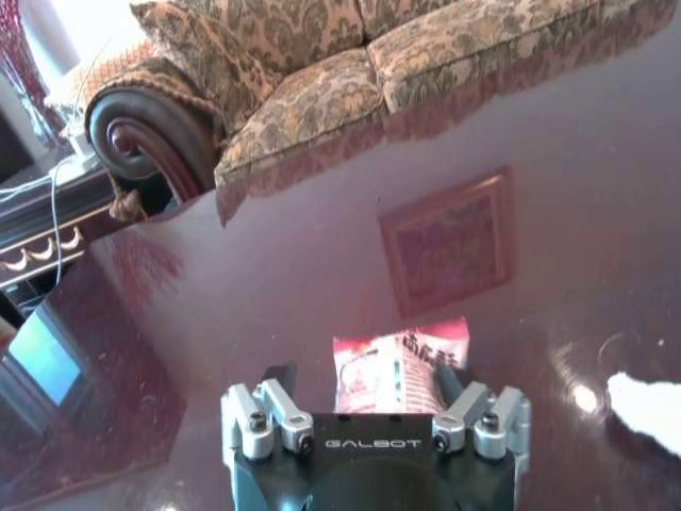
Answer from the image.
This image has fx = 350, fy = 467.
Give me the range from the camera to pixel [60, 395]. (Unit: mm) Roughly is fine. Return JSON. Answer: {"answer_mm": 380}
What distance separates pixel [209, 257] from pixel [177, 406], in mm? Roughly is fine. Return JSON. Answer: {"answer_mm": 201}
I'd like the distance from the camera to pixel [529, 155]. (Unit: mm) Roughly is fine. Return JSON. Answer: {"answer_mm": 389}
